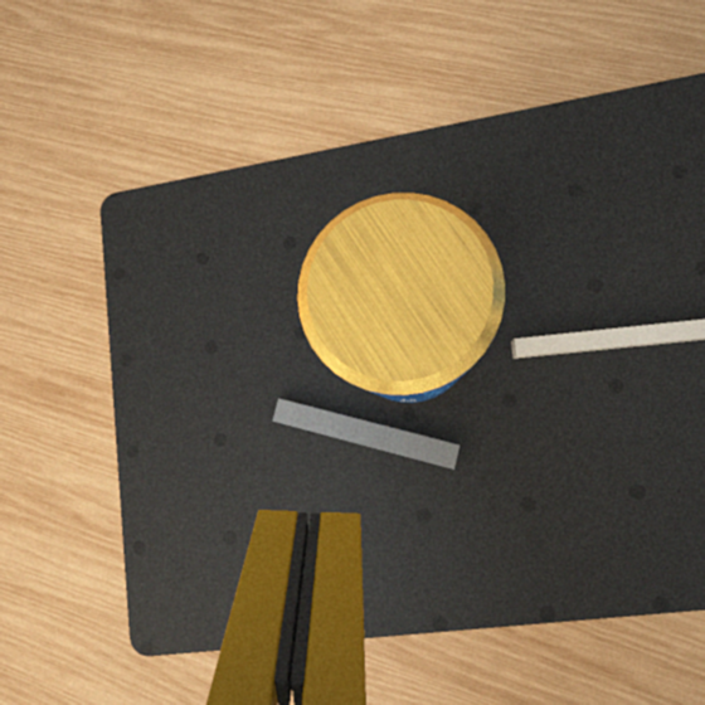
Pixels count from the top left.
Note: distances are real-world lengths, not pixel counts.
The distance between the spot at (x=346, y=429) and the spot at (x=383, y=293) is 127 mm.
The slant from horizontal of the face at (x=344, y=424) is 1 degree.
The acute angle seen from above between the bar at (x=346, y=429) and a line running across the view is 14 degrees.
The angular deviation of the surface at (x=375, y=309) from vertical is 90 degrees.
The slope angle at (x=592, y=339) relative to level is 0 degrees.
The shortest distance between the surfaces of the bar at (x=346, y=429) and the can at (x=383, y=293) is 14 mm.
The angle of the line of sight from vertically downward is 10 degrees.
